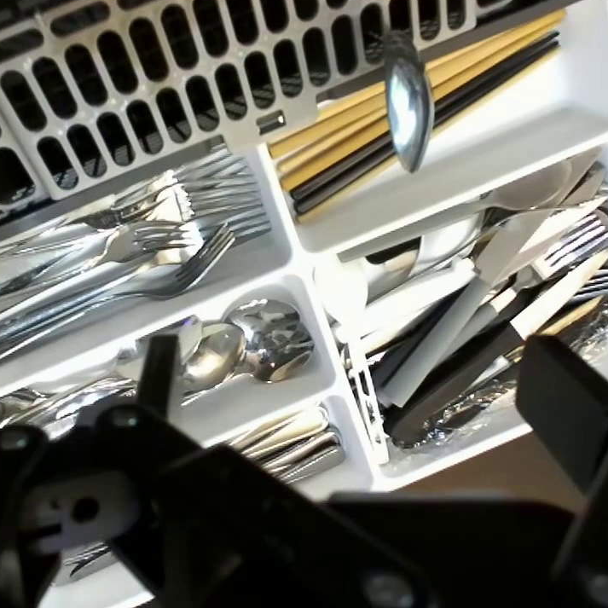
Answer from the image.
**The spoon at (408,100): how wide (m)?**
0.016 metres wide.

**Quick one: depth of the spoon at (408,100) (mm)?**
Somewhere near 223 millimetres.

